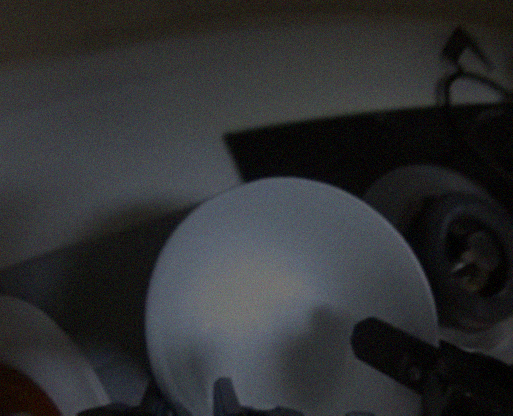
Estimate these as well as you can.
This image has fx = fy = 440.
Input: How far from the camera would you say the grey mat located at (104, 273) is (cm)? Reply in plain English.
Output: Depth: 29.2 centimeters.
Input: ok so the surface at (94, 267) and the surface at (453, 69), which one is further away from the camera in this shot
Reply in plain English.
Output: The surface at (453, 69), it's more distant.
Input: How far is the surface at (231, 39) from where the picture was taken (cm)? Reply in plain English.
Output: Close to 38.0 centimeters.
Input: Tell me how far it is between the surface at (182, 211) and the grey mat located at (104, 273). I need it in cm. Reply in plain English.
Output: 7.5 centimeters
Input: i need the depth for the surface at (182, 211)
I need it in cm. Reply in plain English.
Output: Around 32.7 centimeters.
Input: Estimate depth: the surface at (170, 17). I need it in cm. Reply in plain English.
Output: It's 34.6 centimeters away.
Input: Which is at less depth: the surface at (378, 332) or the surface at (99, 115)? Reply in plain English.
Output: Looks like the surface at (378, 332).
